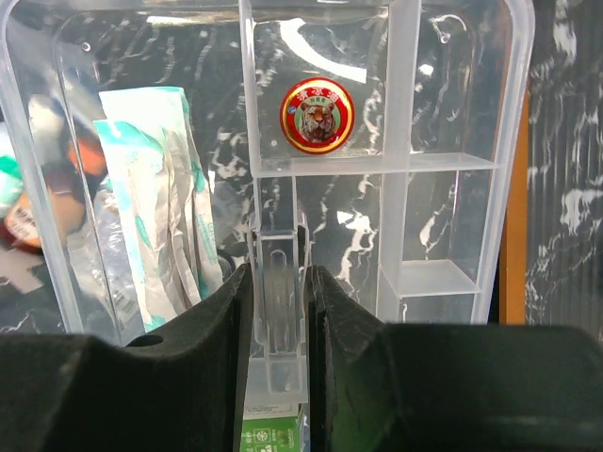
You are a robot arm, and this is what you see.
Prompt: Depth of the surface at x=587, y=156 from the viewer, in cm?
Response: 30.9 cm

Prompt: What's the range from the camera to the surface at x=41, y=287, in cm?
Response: 33.9 cm

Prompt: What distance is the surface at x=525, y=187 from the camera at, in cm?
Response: 29.6 cm

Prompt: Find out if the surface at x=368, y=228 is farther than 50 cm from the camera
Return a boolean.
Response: false

